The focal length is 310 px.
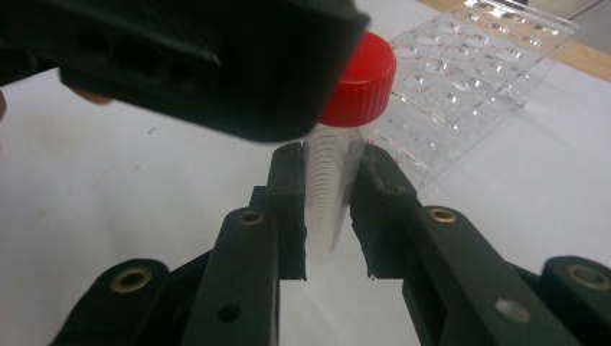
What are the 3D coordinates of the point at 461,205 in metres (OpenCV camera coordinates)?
(0.109, 0.023, 0.217)

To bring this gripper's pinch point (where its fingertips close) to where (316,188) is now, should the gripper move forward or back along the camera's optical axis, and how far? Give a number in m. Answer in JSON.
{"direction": "back", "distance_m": 0.025}

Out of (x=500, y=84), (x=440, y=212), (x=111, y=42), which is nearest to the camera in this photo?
(x=111, y=42)

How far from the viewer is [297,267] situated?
8.0cm

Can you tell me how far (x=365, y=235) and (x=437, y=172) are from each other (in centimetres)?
16.8

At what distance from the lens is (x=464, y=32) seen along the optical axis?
0.743 feet

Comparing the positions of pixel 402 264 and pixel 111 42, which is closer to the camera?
pixel 111 42

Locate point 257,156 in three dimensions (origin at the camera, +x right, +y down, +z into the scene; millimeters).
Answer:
(-38, -13, 246)

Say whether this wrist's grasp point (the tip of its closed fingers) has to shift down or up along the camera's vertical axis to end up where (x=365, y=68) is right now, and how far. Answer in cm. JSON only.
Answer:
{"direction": "up", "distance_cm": 2.6}

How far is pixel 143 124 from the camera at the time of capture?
26.9cm

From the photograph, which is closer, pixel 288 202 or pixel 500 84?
pixel 288 202

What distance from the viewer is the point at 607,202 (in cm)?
21.7

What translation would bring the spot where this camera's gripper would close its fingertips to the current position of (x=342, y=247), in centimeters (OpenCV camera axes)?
(1.5, 4.1, 8.7)

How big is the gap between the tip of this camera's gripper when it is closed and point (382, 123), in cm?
11.2

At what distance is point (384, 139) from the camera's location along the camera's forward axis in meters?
0.21

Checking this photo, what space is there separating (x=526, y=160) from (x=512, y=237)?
0.07m

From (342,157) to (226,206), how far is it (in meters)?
0.16

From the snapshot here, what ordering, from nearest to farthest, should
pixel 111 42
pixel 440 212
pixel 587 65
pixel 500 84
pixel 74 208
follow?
pixel 111 42, pixel 440 212, pixel 500 84, pixel 74 208, pixel 587 65

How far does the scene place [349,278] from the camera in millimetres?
187

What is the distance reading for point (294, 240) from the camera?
78 mm

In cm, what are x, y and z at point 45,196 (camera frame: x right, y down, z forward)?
(-18.6, 1.7, 22.3)

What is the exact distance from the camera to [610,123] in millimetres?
264

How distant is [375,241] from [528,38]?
228 millimetres

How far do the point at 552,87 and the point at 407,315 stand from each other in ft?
0.88

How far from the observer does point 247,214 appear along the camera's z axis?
73 mm

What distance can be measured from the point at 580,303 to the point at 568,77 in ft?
1.14

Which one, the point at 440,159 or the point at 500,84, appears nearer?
the point at 500,84
